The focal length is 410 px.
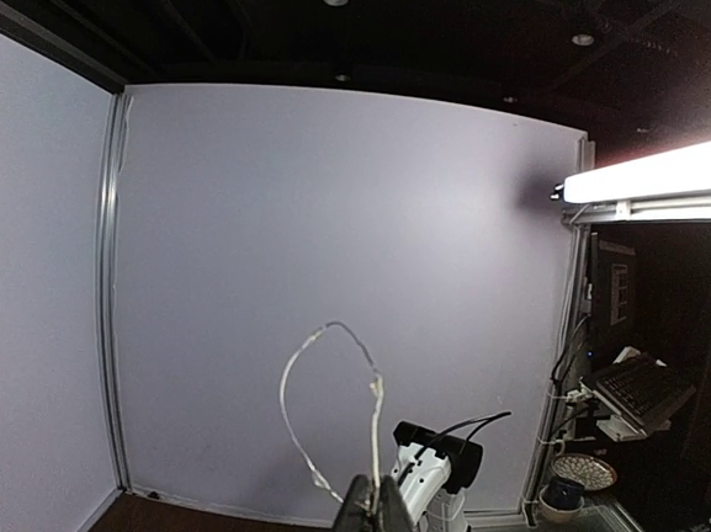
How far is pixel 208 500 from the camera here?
0.862 m

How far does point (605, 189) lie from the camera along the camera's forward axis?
55.8cm

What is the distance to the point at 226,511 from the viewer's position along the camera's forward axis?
2.711ft

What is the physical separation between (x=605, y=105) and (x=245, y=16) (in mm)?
3197

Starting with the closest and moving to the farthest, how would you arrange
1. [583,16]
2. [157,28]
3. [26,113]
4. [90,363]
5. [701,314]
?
[26,113], [90,363], [583,16], [701,314], [157,28]

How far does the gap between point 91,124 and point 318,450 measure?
0.857 m

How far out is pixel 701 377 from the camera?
7.251 feet

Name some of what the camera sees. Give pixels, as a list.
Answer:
- thin wire string (377,414)

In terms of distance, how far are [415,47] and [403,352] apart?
2.905 metres

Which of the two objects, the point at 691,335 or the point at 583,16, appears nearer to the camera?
the point at 583,16

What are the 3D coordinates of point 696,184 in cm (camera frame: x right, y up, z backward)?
(37.5, 9.4, -34.5)

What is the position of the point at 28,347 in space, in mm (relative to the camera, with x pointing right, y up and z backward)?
(-592, -142, -582)

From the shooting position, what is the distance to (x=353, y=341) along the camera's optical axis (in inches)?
32.68

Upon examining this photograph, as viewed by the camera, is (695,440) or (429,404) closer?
(429,404)

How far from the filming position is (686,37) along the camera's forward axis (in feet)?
6.153

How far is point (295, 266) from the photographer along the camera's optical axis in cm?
82.3

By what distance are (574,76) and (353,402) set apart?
327.0 centimetres

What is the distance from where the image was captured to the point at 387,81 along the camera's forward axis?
3.350 metres
